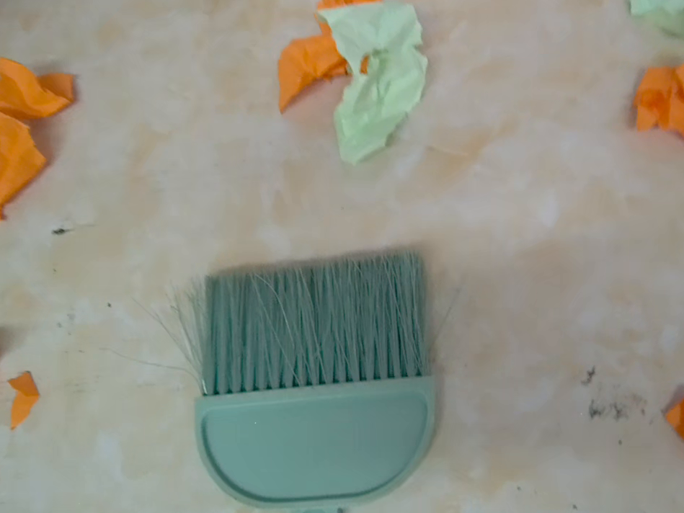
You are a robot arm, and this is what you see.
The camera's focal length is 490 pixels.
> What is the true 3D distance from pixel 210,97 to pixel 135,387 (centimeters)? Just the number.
18.0
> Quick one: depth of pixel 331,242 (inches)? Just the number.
10.9
